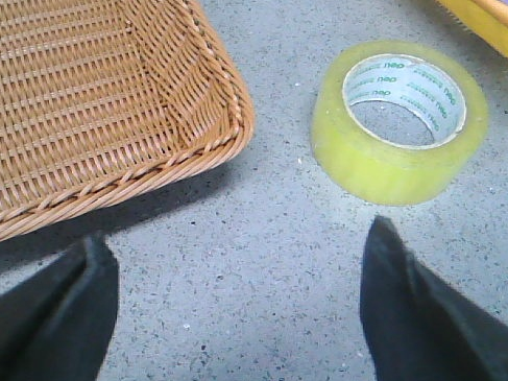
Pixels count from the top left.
Which way does the tape travel if it's shoved outward, away from the photo's middle, left or right?
Answer: right
Dragging the tape to the right in the image: toward the centre or away from the centre?
Answer: away from the centre
